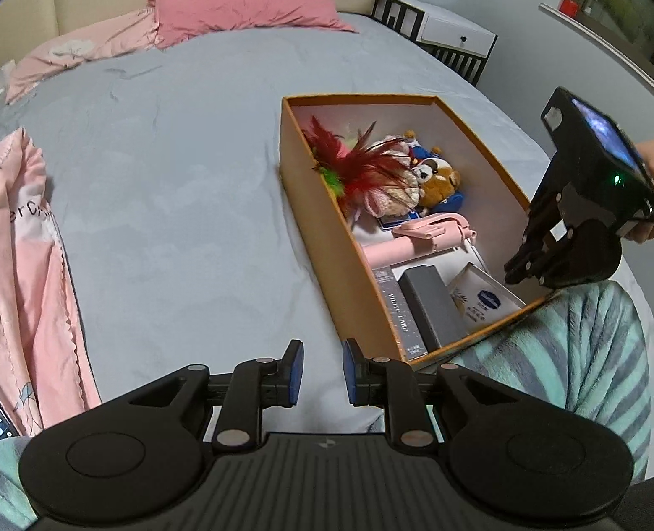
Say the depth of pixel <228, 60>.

60.4 centimeters

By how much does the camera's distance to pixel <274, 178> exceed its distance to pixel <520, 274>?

11.3 centimeters

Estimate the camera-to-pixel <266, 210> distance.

36.0 centimeters

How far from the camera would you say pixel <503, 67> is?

108.2 centimeters

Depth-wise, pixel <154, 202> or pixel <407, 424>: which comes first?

pixel <407, 424>

